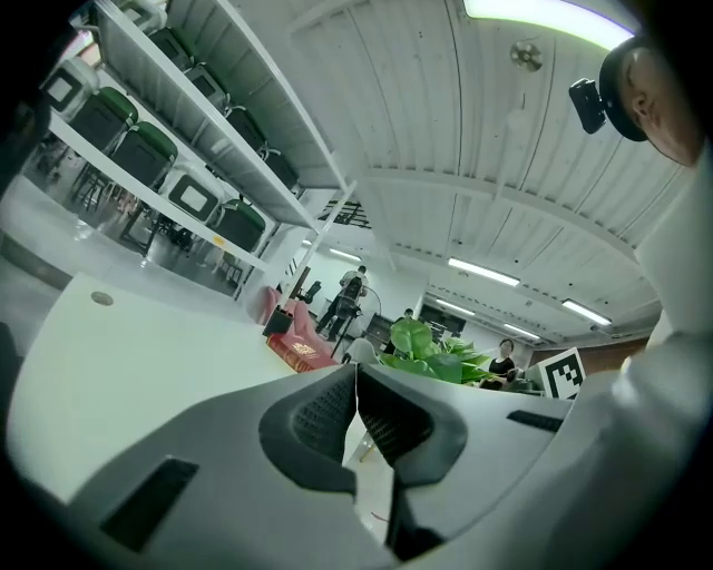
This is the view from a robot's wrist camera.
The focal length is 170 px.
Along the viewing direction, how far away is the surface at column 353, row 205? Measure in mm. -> About 5355 mm.
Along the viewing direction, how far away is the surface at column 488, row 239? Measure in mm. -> About 2325 mm.
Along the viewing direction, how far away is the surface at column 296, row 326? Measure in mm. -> About 1808 mm.
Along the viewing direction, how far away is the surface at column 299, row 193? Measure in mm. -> About 1583 mm.
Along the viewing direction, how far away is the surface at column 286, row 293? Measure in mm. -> About 1157 mm.
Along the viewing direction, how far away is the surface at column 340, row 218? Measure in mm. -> About 5455 mm.
